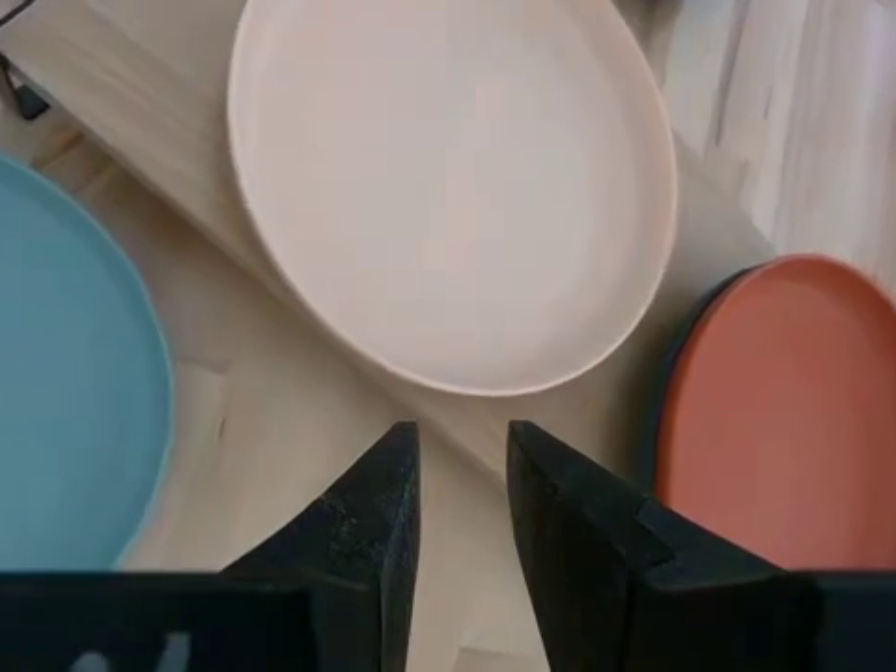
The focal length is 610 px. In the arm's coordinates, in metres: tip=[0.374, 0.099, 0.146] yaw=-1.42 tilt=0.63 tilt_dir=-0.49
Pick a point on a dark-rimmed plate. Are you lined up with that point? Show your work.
Dark-rimmed plate: at (669, 439)
Where the gripper would land if lowered vertically: (288, 428)
Error right in the picture ≈ 0.133 m
Error up in the picture ≈ -0.004 m
Picture right, in the arm's axes = (cos(yaw), sin(yaw)) = (cos(-1.42), sin(-1.42)) = (0.150, -0.989)
Picture up, in the arm's axes = (-sin(yaw), cos(yaw)) = (0.989, 0.150)
Move = error right × picture right + error up × picture up = 0.133 × (0.150, -0.989) + (-0.004) × (0.989, 0.150) = (0.016, -0.132) m
New position = tip + move = (0.374, 0.099) + (0.016, -0.132) = (0.390, -0.033) m
Distance to move = √(0.016² + (-0.132)²) = 0.133 m
Lined up (within 0.02 m)? 0.133 ≥ 0.02, so no
